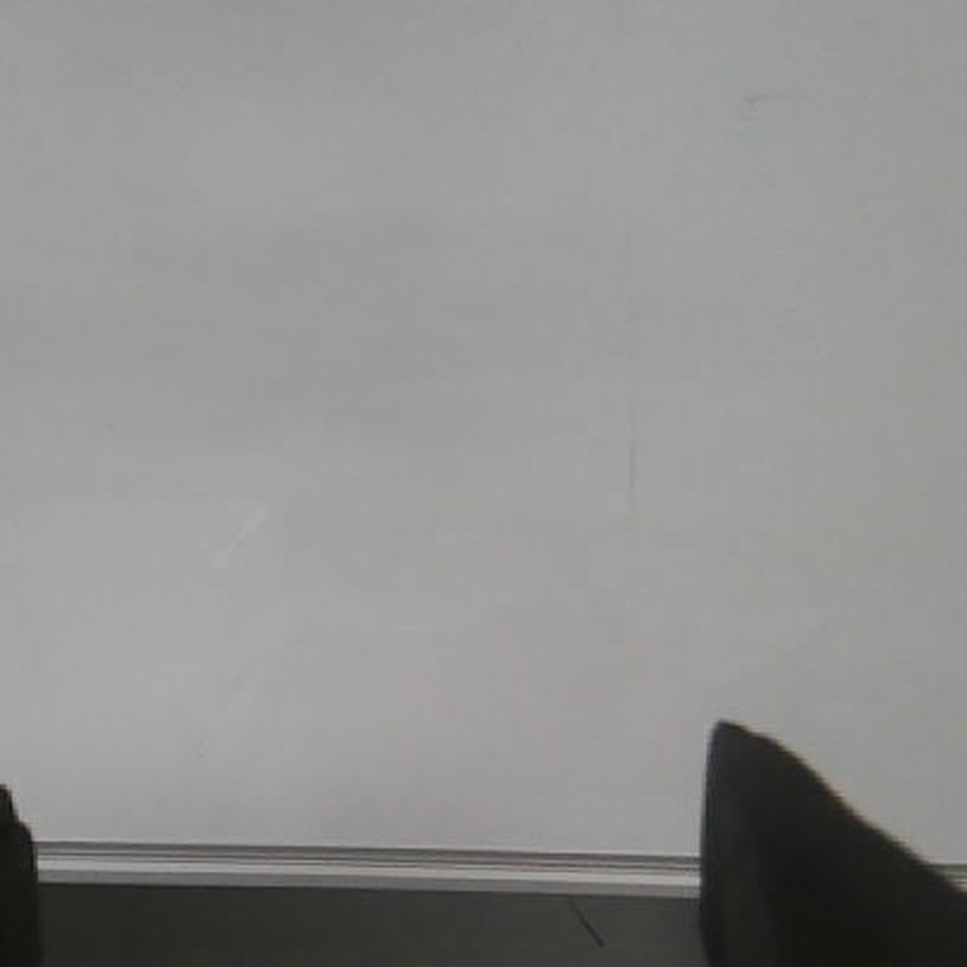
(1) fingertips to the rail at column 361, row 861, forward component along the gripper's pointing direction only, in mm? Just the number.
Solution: 239
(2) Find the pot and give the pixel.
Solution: no pot in this image
